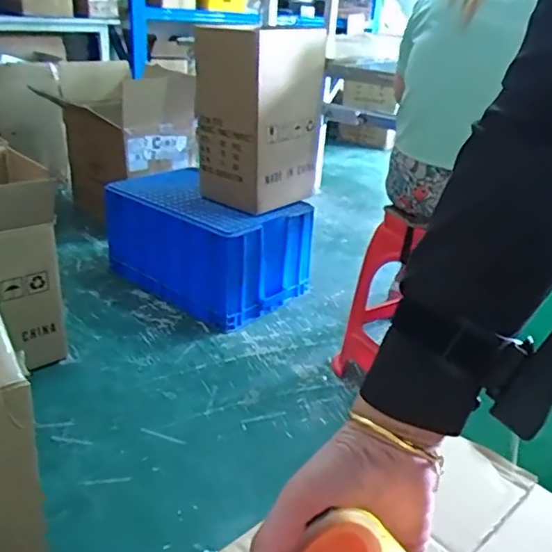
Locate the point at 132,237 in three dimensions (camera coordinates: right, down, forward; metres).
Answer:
(-0.468, -0.126, 1.829)

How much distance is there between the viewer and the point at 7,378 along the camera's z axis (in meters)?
0.569

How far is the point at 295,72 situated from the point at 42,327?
978 millimetres

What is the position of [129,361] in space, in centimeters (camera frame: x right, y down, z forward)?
(-39.5, 23.0, 151.2)

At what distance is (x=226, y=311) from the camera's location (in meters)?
1.689

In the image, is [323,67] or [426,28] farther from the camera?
[323,67]

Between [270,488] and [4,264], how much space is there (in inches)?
30.51

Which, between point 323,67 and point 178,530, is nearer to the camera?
point 178,530

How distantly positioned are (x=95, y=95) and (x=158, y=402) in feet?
5.735

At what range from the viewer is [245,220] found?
1.628 metres

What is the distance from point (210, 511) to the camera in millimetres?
1074

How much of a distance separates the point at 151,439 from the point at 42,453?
0.224 m

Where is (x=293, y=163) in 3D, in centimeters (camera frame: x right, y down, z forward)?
(5.4, -34.2, 169.9)

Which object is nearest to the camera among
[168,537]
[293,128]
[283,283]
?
[168,537]

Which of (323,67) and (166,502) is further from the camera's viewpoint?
(323,67)

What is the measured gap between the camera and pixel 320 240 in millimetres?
2391

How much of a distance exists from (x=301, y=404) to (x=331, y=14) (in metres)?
1.883

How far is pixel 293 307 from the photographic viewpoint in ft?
6.052

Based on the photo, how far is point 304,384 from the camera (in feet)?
4.810

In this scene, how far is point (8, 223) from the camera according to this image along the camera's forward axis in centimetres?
124.0

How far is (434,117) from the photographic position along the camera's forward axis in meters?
1.082

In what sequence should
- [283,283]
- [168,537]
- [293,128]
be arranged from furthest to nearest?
[283,283], [293,128], [168,537]

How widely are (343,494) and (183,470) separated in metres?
0.905
